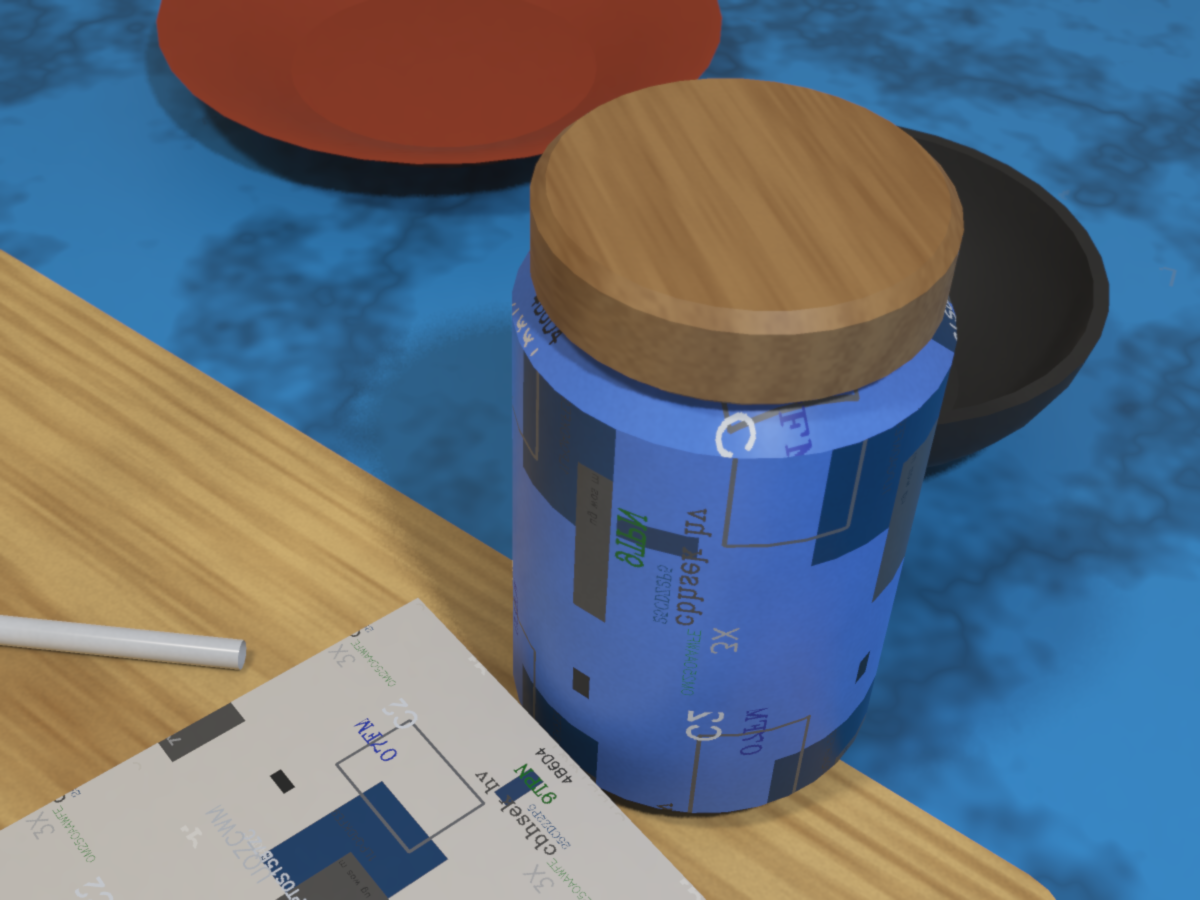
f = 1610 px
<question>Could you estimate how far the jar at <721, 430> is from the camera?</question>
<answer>8.0 inches</answer>
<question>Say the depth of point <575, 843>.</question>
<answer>9.4 inches</answer>
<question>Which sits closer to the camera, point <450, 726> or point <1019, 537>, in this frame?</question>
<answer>point <450, 726></answer>
